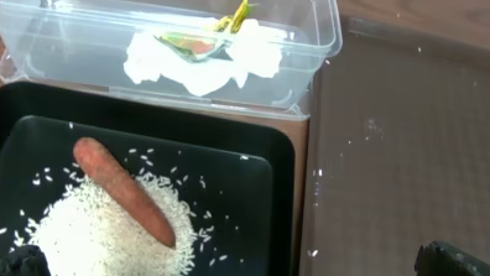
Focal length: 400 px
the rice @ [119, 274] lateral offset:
Left: 8.7 centimeters
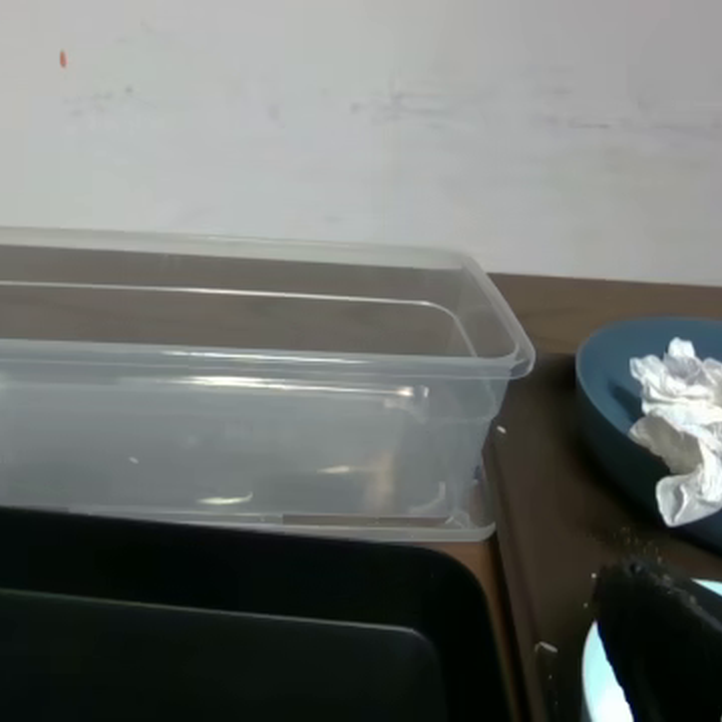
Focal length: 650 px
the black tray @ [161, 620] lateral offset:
Left: 5.5 centimeters
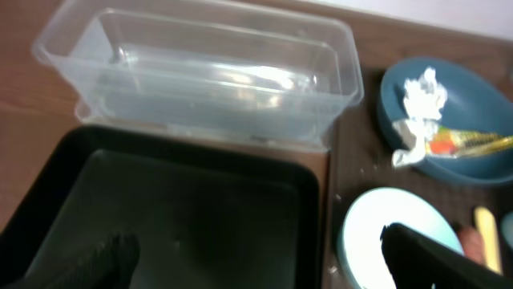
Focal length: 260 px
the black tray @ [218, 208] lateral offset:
Left: 4.4 centimeters
